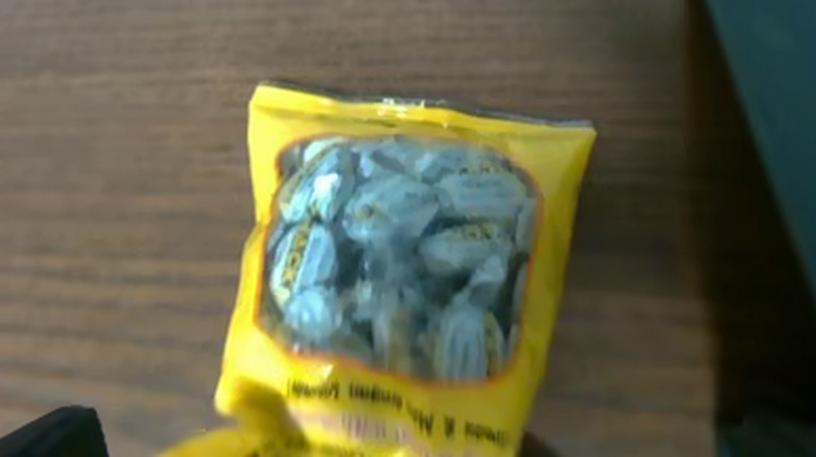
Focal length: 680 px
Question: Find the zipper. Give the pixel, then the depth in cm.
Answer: I'd need a view that shows the zipper, and this one doesn't.

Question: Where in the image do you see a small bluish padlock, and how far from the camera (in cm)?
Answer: I can't find the small bluish padlock in this picture.

Question: Find a yellow snack packet and give the pixel.
Answer: column 405, row 281

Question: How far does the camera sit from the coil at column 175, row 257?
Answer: I don't see any coil in this image.

